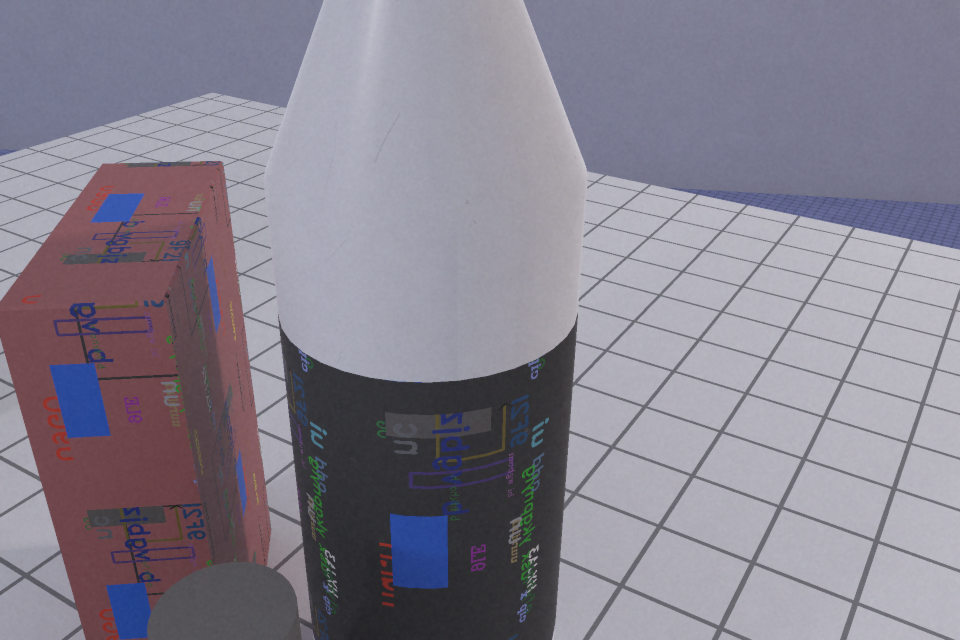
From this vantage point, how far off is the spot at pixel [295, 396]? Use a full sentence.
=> In this image, the depth of the spot at pixel [295, 396] is roughly 223 millimeters.
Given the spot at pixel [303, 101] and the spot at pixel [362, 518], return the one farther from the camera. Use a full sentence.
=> Of the pair the spot at pixel [303, 101] and the spot at pixel [362, 518], the one farther out is the spot at pixel [362, 518].
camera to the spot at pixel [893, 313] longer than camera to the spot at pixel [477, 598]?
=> yep
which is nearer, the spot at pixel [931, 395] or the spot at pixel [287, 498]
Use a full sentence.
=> From the camera's viewpoint, the closer of the spot at pixel [931, 395] and the spot at pixel [287, 498] is the spot at pixel [287, 498].
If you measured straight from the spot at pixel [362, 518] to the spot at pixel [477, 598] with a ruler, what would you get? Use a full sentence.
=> As the crow flies, the spot at pixel [362, 518] to the spot at pixel [477, 598] is 39 millimeters.
